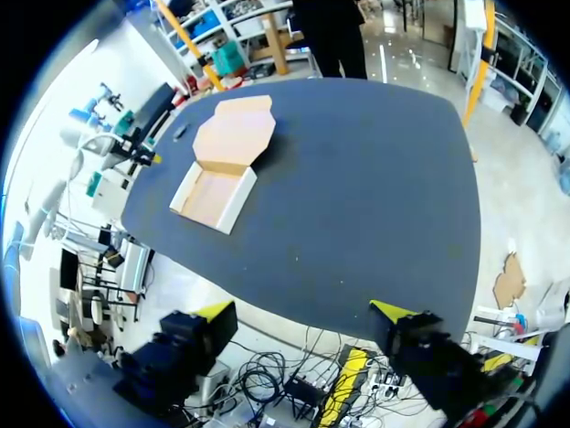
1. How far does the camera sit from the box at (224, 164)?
0.422m.
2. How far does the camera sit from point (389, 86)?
0.443m.
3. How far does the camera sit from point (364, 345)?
0.746m.
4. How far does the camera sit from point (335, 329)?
0.258m.
